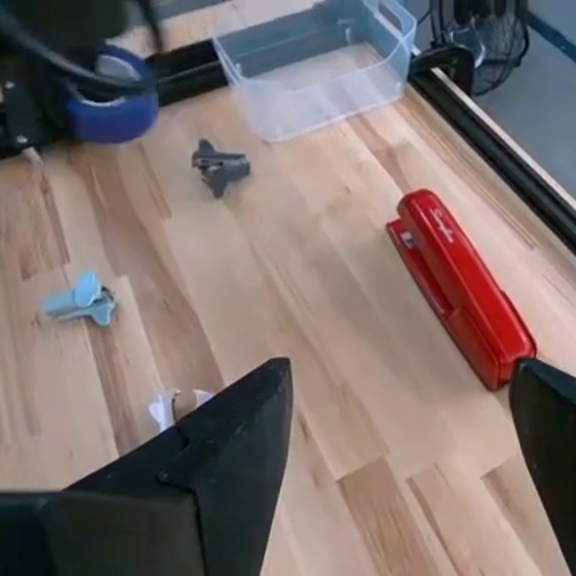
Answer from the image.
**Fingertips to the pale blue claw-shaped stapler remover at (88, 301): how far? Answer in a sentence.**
Distance from the claw tips to the pale blue claw-shaped stapler remover at (88, 301) is estimated at 15.2 inches.

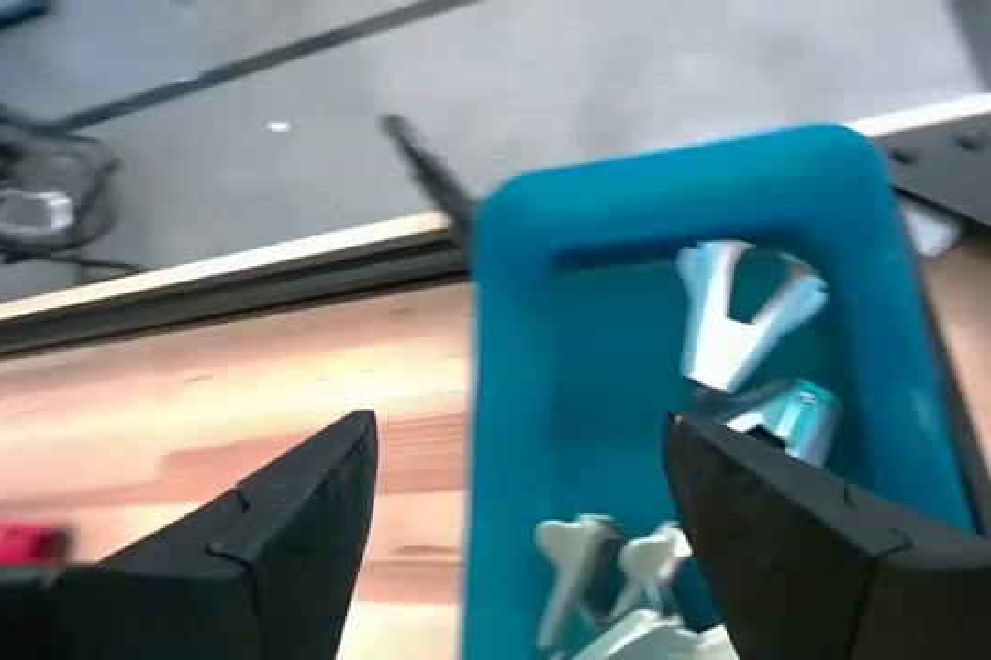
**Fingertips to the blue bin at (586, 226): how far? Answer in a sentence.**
Distance from the claw tips to the blue bin at (586, 226) is estimated at 5.6 inches.

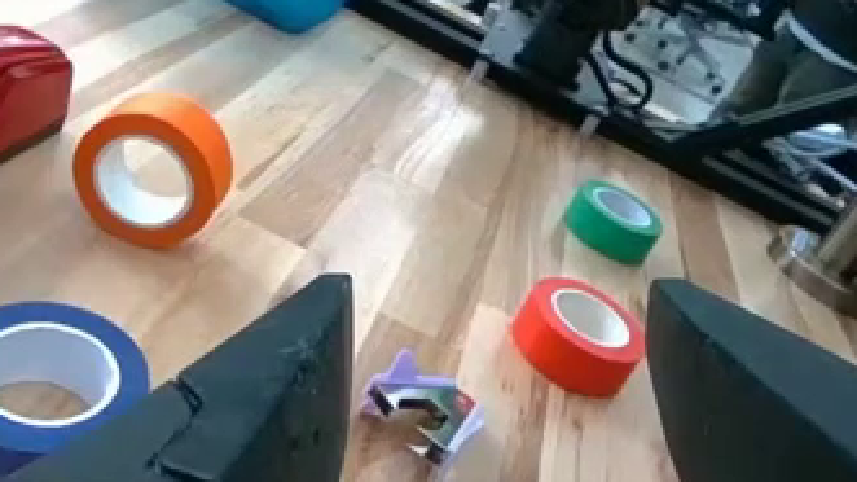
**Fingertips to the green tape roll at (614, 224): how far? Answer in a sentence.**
Distance from the claw tips to the green tape roll at (614, 224) is estimated at 17.6 inches.

